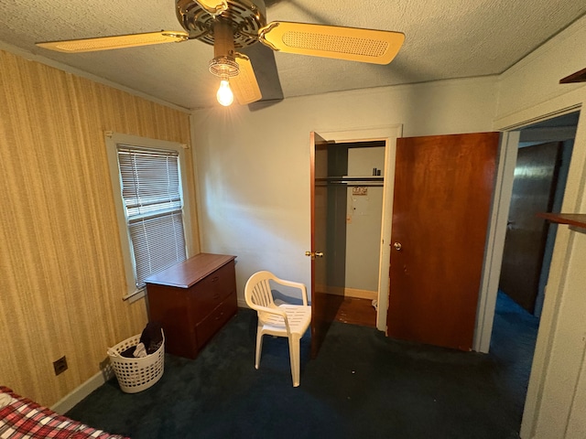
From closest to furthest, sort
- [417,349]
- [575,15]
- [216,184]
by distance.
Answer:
[575,15], [417,349], [216,184]

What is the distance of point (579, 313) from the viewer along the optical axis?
1153mm

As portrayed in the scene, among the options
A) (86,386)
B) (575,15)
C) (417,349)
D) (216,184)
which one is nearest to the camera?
(575,15)

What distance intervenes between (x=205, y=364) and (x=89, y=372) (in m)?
0.83

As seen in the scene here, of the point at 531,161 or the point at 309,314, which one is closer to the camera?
the point at 309,314

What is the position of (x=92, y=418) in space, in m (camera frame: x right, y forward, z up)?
(-1.35, 1.62, -1.33)

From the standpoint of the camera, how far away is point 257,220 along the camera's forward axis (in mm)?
2740

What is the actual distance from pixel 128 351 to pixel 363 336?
2.10 m

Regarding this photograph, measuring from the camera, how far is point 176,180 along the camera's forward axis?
104 inches

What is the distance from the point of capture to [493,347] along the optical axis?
2.22 m

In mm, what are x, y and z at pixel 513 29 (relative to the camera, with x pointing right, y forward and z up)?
(1175, 1288, 1014)

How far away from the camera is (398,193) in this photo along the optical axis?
213 centimetres

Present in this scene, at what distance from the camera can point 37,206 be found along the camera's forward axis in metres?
1.50

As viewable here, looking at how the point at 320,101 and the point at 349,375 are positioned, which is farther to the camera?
the point at 320,101

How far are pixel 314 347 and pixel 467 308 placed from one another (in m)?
1.38

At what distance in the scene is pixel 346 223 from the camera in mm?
3098

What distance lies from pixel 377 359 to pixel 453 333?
748 mm

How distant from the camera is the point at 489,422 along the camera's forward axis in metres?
1.56

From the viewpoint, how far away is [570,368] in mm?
1184

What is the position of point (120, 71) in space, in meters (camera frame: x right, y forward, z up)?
(-1.24, 1.73, 1.06)

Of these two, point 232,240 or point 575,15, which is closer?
point 575,15

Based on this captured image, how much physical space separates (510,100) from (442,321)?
6.13 ft

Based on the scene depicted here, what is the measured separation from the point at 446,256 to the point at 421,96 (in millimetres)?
1403
